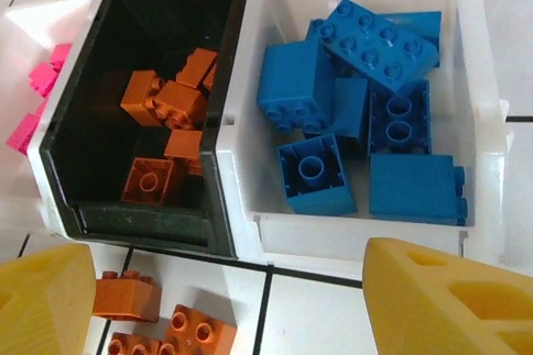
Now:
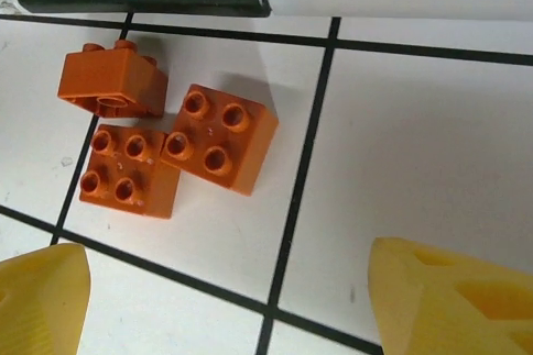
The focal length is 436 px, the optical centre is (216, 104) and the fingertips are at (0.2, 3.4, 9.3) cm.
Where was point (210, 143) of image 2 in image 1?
[189, 352]
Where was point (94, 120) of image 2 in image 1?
[107, 323]
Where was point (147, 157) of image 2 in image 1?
out of view
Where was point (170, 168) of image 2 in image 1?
out of view
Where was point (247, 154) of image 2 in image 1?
out of view
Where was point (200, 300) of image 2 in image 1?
out of view
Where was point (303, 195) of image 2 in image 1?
out of view
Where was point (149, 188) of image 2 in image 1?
out of view
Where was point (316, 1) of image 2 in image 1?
[266, 258]
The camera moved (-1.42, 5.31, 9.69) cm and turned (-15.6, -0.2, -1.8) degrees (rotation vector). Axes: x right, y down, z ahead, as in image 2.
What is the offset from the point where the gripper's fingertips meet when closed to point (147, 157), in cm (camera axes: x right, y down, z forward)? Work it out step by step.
Match in image 1: out of view, so can't triangulate
Depth ≈ 16.0 cm
Right of the camera = (x - centre x) × depth / focal length = (147 - 216) × 16.0 / 436 = -2.5 cm
Down from the camera = (y - centre y) × depth / focal length = (157 - 104) × 16.0 / 436 = 1.9 cm
Offset = (right, down, depth) - fingertips = (-2.5, 1.9, 16.0) - (0.2, 3.4, 9.3) = (-2.7, -1.5, 6.7) cm
Between the fingers? no
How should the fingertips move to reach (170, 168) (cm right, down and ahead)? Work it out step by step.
Match in image 1: out of view, so can't triangulate
Depth ≈ 16.8 cm
Right of the camera = (x - centre x) × depth / focal length = (170 - 216) × 16.8 / 436 = -1.8 cm
Down from the camera = (y - centre y) × depth / focal length = (168 - 104) × 16.8 / 436 = 2.5 cm
Offset = (right, down, depth) - fingertips = (-1.8, 2.5, 16.8) - (0.2, 3.4, 9.3) = (-2.0, -0.9, 7.5) cm
Between the fingers? no
